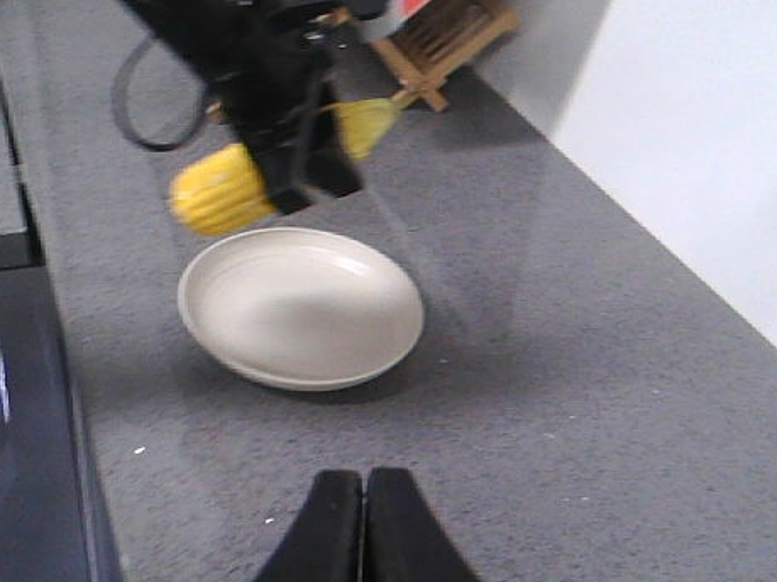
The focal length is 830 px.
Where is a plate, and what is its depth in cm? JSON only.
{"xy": [305, 310], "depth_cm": 69.2}
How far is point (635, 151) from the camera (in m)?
0.889
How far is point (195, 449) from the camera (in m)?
0.575
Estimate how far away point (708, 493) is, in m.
0.618
